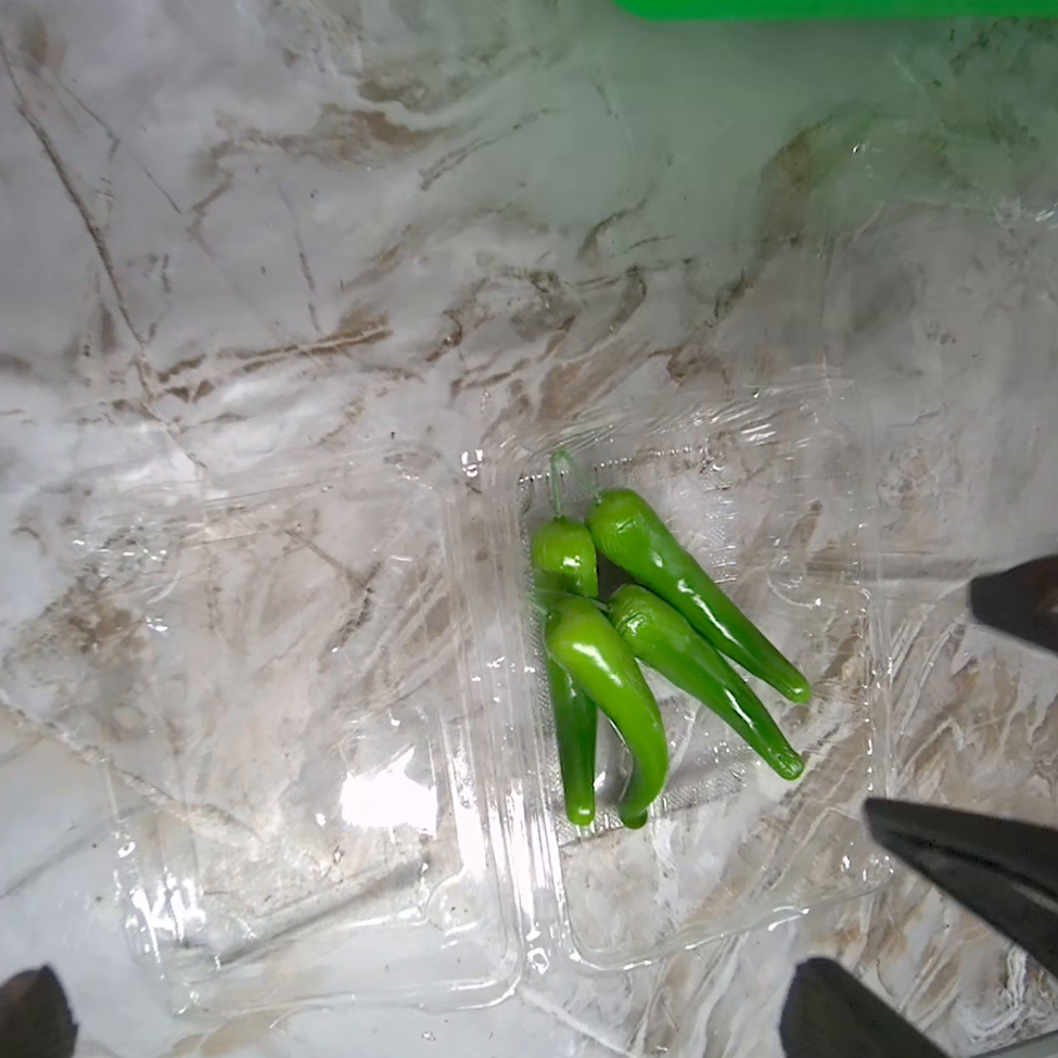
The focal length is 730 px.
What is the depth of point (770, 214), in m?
0.279
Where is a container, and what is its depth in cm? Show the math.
Pixel: (359, 853)
Opposite edges: (110, 782), (881, 645)
Apparent size = √((881 - 110)² + (782 - 645)²) = 783 px
True size ≈ 30.9 cm
Depth = focal length × true size / apparent size = 730 × 30.9 / 783 = 28.8 cm
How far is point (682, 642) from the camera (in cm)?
25.1
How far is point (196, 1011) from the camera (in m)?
0.260
